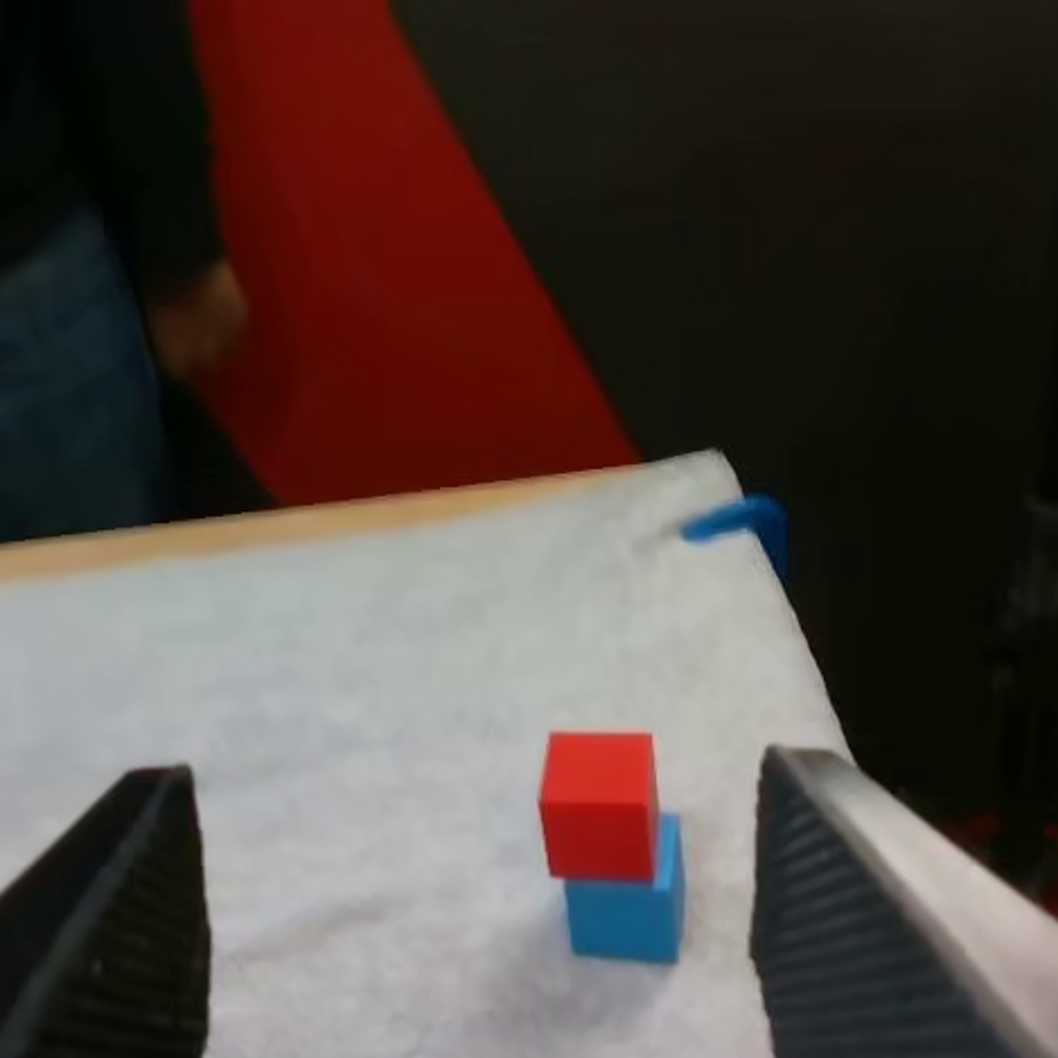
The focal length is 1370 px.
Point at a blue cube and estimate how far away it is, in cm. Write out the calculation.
Position in the image: (628, 896)
Edge pixels: (565, 888), (684, 888)
Size in pixels = 684 - 565 = 119 px
Actual size ≈ 4.4 cm
Depth = focal length × actual size / size in pixels = 1370 × 4.4 / 119 = 50.7 cm
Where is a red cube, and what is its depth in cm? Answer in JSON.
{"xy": [601, 799], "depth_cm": 48.8}
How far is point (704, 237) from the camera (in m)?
1.04
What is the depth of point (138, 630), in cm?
74.6
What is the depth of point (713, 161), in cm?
100.2
